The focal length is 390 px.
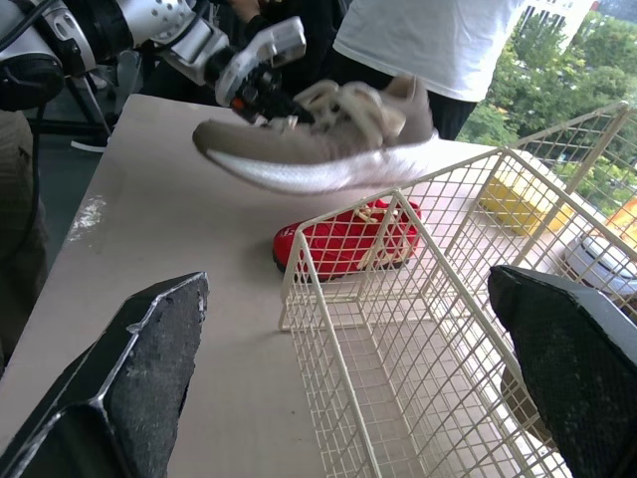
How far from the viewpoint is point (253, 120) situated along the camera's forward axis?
409 mm

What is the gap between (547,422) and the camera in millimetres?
78

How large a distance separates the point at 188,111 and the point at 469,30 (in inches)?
22.78

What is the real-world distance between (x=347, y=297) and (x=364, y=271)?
1.11 inches

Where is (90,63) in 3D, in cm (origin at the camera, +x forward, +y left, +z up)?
(32.0, 19.1, 14.8)

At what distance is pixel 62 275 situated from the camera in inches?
12.31

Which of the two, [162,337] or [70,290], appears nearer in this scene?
[162,337]

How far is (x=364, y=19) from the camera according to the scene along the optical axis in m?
0.825

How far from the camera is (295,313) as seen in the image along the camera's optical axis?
298 mm

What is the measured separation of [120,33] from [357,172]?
9.27 inches

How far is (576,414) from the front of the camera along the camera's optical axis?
6.9 cm

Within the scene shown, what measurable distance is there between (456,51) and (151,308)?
34.38 inches

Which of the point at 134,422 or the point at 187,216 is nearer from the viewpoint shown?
the point at 134,422

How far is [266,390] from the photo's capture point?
27.7 cm

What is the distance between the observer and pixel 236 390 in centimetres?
27.2

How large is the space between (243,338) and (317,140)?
0.587 feet

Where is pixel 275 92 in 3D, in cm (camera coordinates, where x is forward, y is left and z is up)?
(37.8, 4.3, 14.5)

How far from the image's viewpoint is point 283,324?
1.050 ft

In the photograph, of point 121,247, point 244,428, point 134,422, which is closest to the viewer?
point 134,422

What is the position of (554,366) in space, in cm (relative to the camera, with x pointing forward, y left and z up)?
(7.6, -4.6, -2.5)

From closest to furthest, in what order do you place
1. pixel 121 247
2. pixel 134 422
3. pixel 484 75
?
pixel 134 422
pixel 121 247
pixel 484 75
